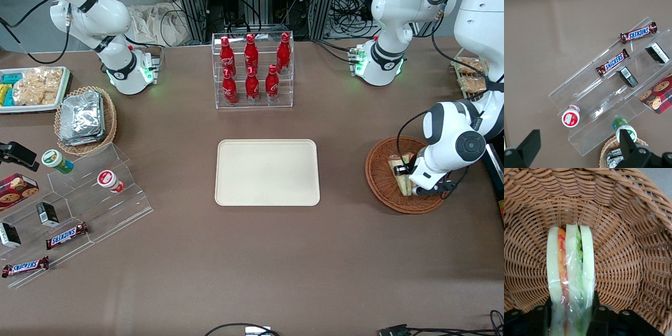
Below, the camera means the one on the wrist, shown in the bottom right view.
Input: Depth to the sandwich @ (x=570, y=263), please.
A: 8 cm
B: 14 cm
C: 4 cm
Output: B
Input: Say the depth of the spot at (x=587, y=263).
A: 14 cm
B: 1 cm
C: 6 cm
D: 3 cm
Output: A
Input: Depth to the basket floor @ (x=630, y=255), please.
A: 19 cm
B: 34 cm
Output: A
Input: What's the depth of the spot at (x=598, y=286) in this frame?
A: 8 cm
B: 32 cm
C: 13 cm
D: 20 cm
Output: D
Input: For this image, determine the depth of the spot at (x=533, y=270).
A: 36 cm
B: 64 cm
C: 20 cm
Output: C
Input: what is distance of the spot at (x=650, y=225) to the camera
A: 10 cm
B: 22 cm
C: 15 cm
Output: C
